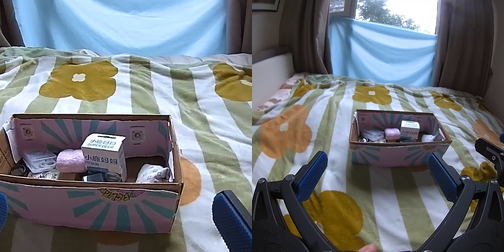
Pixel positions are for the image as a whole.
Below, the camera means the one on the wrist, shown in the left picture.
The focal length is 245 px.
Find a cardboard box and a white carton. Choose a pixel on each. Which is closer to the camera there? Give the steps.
Cardboard box: pixel (82, 202), depth ~ 32.9 cm
White carton: pixel (105, 156), depth ~ 39.7 cm
Comparison: 32.9 < 39.7
Answer: cardboard box
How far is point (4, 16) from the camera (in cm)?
106.0
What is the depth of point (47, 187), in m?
0.318
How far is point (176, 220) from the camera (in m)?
0.363
